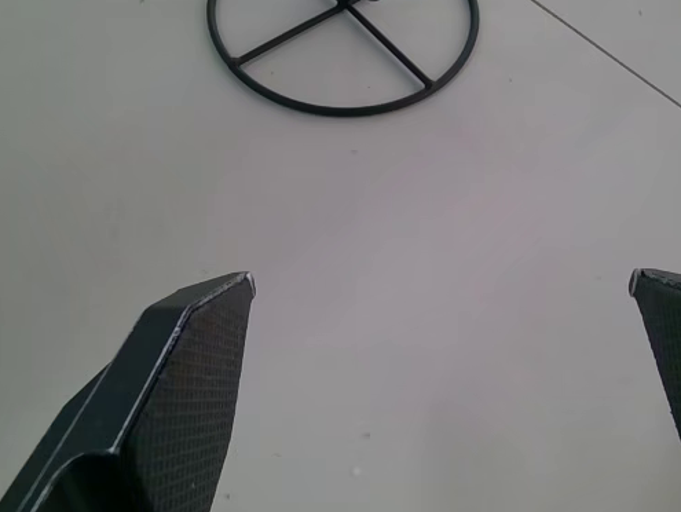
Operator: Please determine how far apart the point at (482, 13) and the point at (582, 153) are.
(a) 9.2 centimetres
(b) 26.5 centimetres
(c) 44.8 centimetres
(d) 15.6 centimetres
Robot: a
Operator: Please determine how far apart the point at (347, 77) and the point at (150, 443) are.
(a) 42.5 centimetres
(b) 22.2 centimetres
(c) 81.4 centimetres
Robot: b
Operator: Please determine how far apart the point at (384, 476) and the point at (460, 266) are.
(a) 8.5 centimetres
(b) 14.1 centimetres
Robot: a
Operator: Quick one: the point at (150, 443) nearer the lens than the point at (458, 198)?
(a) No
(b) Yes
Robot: b
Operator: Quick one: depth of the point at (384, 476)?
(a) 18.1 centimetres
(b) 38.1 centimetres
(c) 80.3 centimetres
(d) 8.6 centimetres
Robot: a
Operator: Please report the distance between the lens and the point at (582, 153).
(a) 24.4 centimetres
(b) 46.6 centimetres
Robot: a
